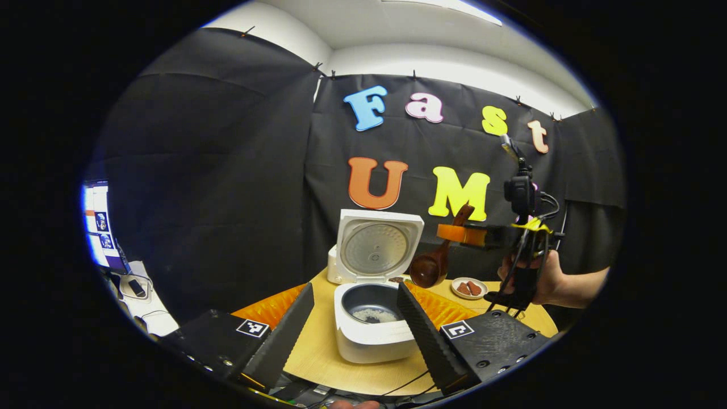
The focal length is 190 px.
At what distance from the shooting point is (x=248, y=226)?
0.670m

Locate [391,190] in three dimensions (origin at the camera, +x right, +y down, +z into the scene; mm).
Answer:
(152, -104, 945)

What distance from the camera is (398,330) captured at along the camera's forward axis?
0.868 feet

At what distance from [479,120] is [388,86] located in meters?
0.605

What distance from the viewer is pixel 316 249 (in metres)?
0.992

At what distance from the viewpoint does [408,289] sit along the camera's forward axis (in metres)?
0.127

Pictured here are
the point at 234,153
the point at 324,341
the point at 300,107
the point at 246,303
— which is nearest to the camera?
the point at 324,341

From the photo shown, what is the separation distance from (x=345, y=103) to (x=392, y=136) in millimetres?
375

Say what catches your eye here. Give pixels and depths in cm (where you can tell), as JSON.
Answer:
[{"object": "round wooden table", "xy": [318, 352]}, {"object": "white rice cooker", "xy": [372, 341], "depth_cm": 23.4}, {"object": "wooden spoon", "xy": [429, 267]}, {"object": "dark inner pot", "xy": [372, 309], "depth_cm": 48.7}]

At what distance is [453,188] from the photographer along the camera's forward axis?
88.5 centimetres

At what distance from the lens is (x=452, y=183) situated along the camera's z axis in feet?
2.903

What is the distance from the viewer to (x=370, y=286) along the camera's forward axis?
0.497 m

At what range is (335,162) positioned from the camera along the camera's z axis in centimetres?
95.3

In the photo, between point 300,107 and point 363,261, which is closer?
point 363,261

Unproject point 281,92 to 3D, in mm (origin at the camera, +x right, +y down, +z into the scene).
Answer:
(-396, -645, 659)

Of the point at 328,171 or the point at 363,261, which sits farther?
the point at 328,171

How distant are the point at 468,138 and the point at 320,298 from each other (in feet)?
3.723

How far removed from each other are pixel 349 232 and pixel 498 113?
3.938 ft
